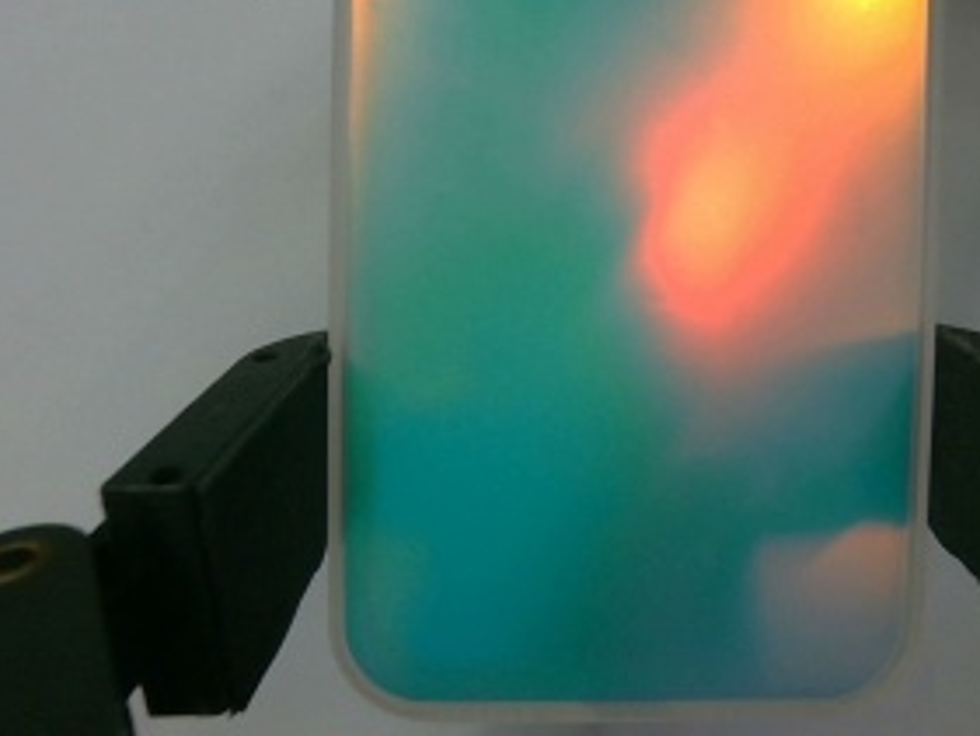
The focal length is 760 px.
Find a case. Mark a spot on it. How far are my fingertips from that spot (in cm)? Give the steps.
Where the fingertips would meet: at (633, 368), depth ≈ 11.4 cm
Case: at (629, 336), depth ≈ 9.1 cm
Forward = object depth − fingertip depth = 9.1 − 11.4 = -2.3 cm
Right of the fingertips ≈ -0.2 cm
Down from the fingertips ≈ -0.5 cm
Distance = √(forward² + right² + down²) = √((-2.3)² + (-0.2)² + (-0.5)²) = 2.4 cm
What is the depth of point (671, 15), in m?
0.088
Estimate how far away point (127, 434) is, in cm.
19.2
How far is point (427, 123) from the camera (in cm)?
8.9
